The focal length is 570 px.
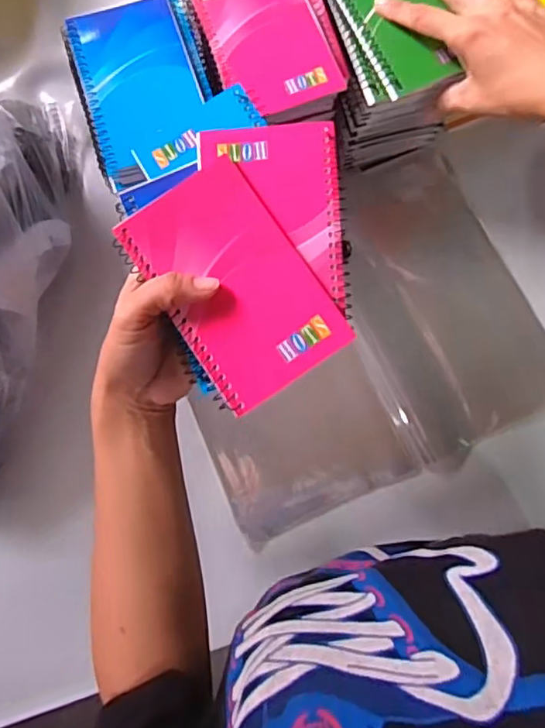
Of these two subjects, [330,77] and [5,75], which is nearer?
[330,77]

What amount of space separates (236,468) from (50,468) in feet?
0.548

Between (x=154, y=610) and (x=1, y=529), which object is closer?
(x=154, y=610)

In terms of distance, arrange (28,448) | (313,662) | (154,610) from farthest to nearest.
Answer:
1. (28,448)
2. (154,610)
3. (313,662)

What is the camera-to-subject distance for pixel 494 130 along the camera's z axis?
59.3 centimetres

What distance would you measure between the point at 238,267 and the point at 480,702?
0.728 ft

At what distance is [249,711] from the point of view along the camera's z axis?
272 mm

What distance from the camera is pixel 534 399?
539 mm

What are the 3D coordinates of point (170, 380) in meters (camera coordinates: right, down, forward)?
(-0.065, 0.008, 0.357)

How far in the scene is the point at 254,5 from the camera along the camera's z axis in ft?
1.286

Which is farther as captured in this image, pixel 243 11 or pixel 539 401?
pixel 539 401

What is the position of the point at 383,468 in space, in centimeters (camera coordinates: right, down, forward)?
(9.4, 8.5, 52.5)

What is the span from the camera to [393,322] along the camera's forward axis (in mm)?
532

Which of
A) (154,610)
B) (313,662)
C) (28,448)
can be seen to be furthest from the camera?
(28,448)

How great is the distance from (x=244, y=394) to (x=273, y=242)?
89mm

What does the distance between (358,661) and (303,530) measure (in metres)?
0.238

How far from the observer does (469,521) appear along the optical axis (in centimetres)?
51.9

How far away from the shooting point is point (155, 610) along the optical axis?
0.363m

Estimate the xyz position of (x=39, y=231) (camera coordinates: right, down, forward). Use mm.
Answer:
(-194, -111, 447)

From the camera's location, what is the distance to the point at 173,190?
32.8cm

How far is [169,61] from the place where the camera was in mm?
393

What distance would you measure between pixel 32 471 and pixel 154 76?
35.1 centimetres

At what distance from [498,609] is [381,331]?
0.285m
